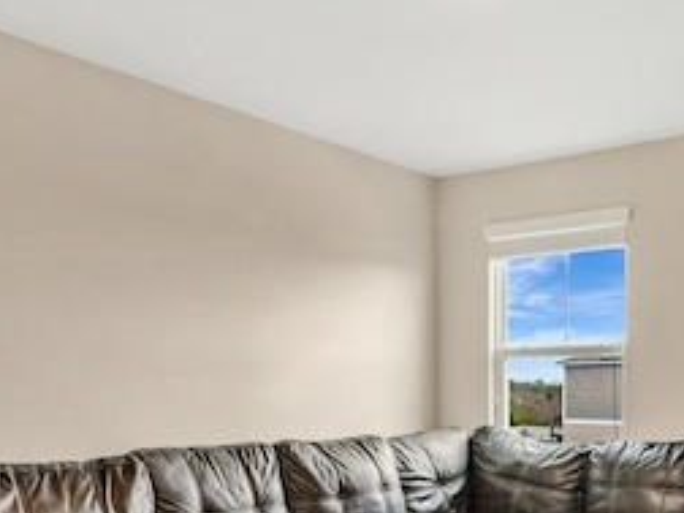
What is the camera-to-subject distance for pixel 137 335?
13.2 feet

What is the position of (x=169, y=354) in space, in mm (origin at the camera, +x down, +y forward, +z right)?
(461, 4126, -763)

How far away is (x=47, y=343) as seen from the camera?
3.73 m

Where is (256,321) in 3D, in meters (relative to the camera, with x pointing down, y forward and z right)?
(0.34, 4.53, -0.41)

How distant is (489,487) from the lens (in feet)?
15.2

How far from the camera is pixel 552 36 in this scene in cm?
340

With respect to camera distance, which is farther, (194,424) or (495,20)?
(194,424)

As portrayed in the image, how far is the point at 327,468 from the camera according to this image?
4087mm

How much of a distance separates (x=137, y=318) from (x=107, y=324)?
143 millimetres

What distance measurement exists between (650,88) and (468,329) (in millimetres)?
2081

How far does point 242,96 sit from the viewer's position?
4353 millimetres

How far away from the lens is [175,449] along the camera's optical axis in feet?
12.4

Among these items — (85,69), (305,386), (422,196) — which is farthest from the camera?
(422,196)

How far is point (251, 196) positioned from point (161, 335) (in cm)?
89

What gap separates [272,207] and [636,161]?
6.51 ft

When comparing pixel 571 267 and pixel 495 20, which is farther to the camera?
pixel 571 267

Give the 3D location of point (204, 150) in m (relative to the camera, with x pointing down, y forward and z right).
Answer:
(-0.48, 4.42, -0.62)

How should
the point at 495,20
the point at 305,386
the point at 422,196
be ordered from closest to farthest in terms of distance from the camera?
the point at 495,20 → the point at 305,386 → the point at 422,196

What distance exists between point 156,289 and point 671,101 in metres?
2.54

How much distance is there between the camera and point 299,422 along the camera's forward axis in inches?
184

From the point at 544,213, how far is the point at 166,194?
2170 mm

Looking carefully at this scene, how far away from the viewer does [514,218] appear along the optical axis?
528 centimetres
